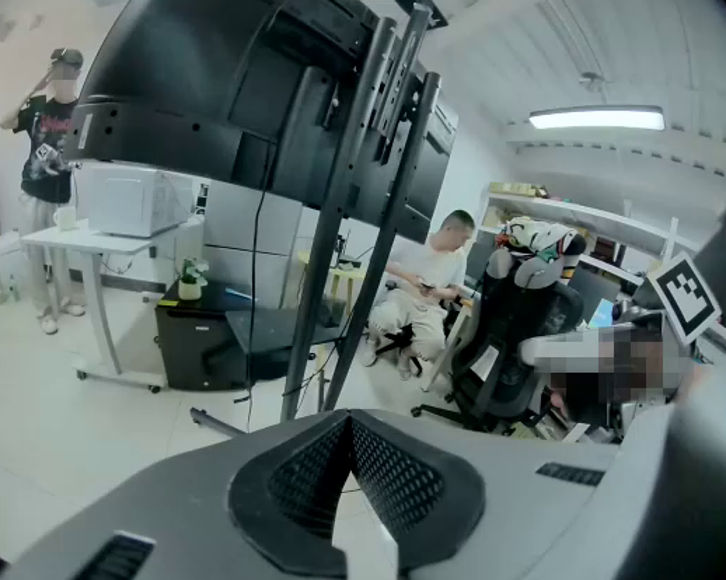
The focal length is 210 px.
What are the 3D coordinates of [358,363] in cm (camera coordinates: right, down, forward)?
(-3.7, 59.0, 163.6)

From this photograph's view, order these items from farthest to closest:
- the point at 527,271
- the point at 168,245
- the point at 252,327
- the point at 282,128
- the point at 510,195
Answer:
the point at 510,195 → the point at 168,245 → the point at 527,271 → the point at 252,327 → the point at 282,128

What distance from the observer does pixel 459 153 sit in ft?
6.676

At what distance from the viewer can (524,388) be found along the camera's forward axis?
2.529ft

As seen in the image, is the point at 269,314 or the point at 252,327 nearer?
the point at 252,327

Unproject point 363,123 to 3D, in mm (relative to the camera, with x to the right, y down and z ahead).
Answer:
(5, -343, 376)

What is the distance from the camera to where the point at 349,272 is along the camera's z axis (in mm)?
1254

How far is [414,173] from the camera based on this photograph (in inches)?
21.40

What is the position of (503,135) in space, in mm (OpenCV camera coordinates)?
(1947, -2141, 2274)

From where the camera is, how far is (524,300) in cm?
76.7

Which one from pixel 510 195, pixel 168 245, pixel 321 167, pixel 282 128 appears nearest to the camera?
pixel 282 128

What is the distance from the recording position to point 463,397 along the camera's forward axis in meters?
1.010

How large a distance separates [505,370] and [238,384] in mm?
1375

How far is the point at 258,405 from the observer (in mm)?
969

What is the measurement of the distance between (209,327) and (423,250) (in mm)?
1506

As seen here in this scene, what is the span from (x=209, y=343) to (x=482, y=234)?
300.4cm

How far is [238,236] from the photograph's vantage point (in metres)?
1.066

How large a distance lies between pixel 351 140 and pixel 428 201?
578 mm

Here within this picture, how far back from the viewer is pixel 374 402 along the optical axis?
1.287 meters

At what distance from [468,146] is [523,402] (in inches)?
101.10

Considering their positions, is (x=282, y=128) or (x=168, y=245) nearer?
(x=282, y=128)

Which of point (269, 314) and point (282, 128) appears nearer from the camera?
point (282, 128)

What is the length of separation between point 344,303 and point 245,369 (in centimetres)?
69.6
